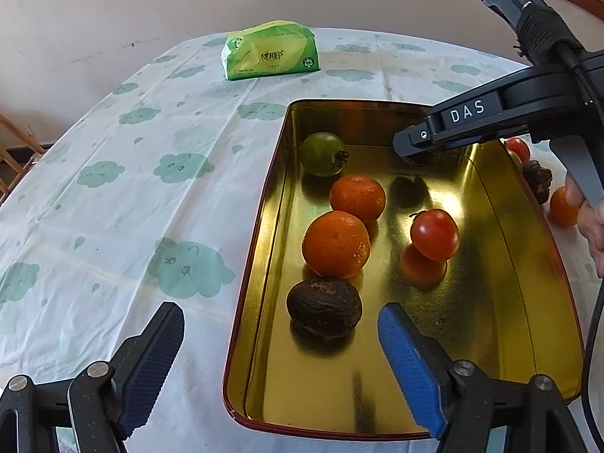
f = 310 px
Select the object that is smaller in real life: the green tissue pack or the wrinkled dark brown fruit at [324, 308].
wrinkled dark brown fruit
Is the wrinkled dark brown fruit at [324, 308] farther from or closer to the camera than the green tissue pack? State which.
closer
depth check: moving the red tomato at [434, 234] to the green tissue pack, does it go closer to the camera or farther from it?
farther
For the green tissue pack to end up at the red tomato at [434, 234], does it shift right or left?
right
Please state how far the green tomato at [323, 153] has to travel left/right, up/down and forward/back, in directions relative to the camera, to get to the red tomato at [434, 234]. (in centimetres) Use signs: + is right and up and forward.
[6.2, -5.9, -5.3]
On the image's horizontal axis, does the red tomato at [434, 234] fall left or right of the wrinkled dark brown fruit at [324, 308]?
right
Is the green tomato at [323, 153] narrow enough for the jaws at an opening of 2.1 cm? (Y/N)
N
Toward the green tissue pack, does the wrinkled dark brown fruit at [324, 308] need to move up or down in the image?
up
